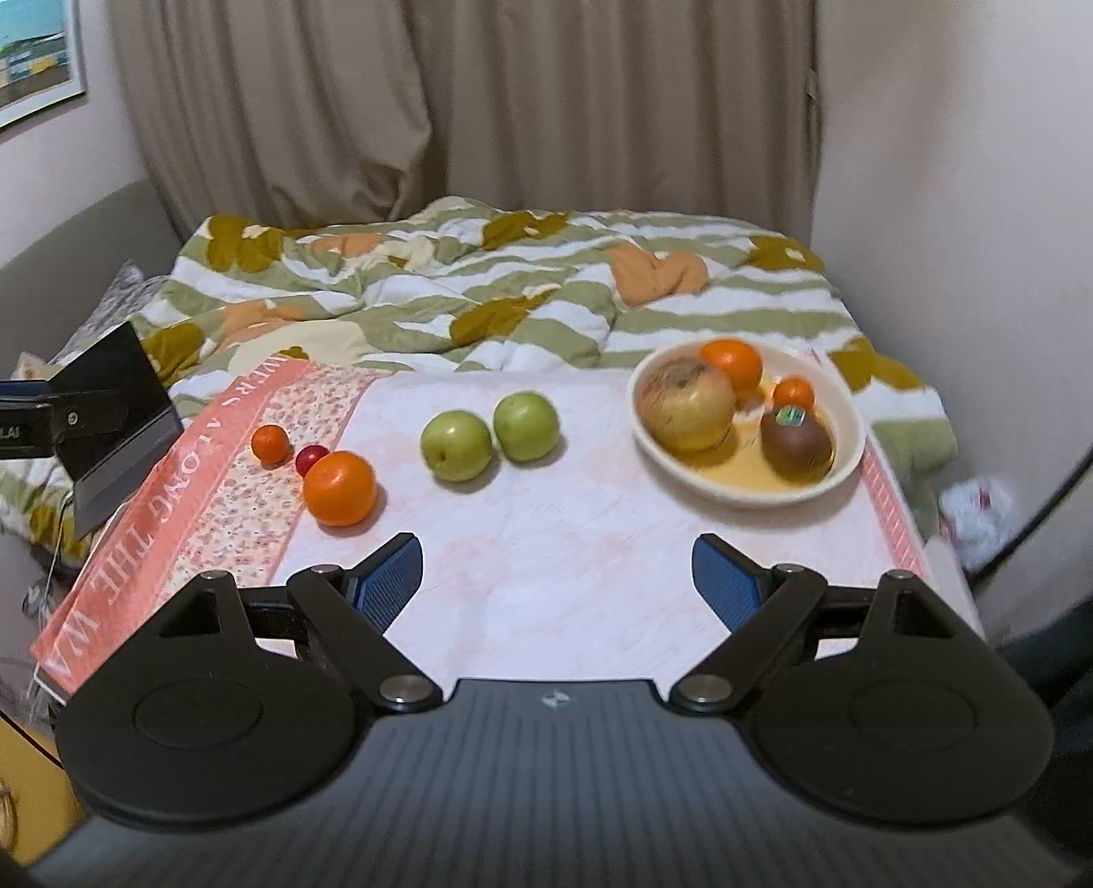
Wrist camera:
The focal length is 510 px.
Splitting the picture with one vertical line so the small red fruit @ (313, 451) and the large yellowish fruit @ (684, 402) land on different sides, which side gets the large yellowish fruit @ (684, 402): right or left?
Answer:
right
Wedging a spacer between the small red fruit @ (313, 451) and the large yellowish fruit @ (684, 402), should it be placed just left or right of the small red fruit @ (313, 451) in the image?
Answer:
right
